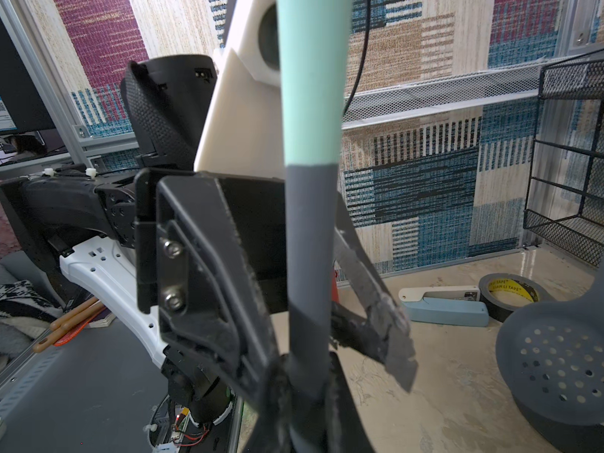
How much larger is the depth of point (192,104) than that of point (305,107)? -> 4.6 in
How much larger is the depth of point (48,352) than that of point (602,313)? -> 15.2 in
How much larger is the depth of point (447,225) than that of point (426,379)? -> 10.6 in
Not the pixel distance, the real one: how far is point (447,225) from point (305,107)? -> 28.5 in
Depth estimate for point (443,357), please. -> 16.8 in
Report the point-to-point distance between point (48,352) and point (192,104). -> 30.7 in
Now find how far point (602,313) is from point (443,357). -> 9.3 in
